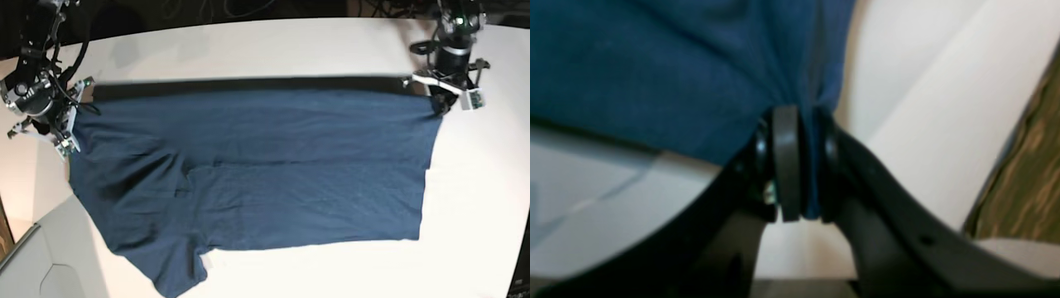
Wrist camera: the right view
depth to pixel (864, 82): 19.3 cm
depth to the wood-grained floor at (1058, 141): 31.3 cm
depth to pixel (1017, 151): 28.7 cm
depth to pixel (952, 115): 23.4 cm
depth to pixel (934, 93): 21.7 cm
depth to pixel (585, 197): 16.0 cm
